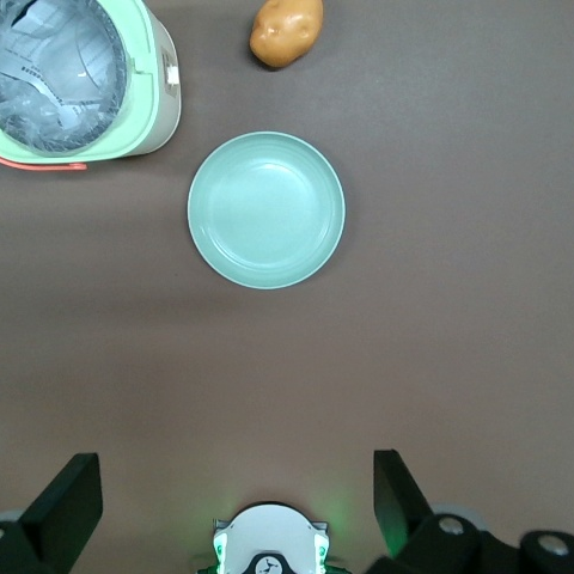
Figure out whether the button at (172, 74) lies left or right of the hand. I'm going with left.
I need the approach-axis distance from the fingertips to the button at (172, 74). Roughly 34.6 cm.
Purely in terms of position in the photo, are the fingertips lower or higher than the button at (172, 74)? The fingertips are lower in the photo.
